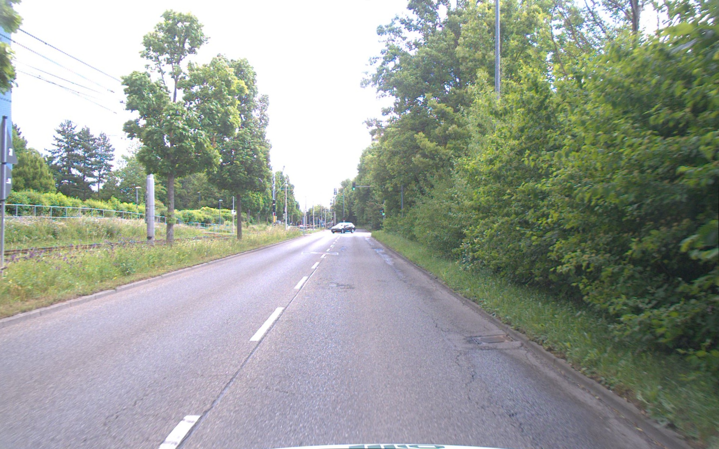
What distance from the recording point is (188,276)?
1662 cm

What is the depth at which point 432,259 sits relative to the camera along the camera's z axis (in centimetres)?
2072

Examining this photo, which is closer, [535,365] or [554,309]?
[535,365]

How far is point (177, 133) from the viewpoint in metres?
19.7

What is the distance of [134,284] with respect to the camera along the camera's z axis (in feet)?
45.1

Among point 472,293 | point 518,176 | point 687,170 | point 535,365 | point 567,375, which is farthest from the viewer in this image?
point 472,293

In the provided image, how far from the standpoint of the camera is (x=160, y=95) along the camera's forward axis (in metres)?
20.4

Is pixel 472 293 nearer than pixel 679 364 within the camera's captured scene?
No

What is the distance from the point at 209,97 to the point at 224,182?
46.0 ft

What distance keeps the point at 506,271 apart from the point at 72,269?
29.7 ft

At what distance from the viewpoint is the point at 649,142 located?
16.6ft

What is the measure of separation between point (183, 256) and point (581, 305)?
537 inches

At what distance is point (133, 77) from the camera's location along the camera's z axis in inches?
790

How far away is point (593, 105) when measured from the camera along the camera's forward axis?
19.8ft

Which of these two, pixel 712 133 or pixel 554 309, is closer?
pixel 712 133

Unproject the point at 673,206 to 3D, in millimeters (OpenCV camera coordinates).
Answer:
(2806, -122, 5513)

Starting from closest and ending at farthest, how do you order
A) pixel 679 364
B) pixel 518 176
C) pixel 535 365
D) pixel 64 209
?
1. pixel 679 364
2. pixel 535 365
3. pixel 518 176
4. pixel 64 209

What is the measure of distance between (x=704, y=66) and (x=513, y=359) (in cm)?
365

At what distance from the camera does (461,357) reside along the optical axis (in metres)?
7.01

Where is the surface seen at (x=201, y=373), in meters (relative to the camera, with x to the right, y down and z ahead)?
(-1.64, 1.45, 6.03)

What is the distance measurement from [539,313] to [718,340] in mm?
2888

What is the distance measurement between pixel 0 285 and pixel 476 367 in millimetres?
7573

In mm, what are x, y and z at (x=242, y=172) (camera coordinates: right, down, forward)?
(-6517, -2453, 32066)
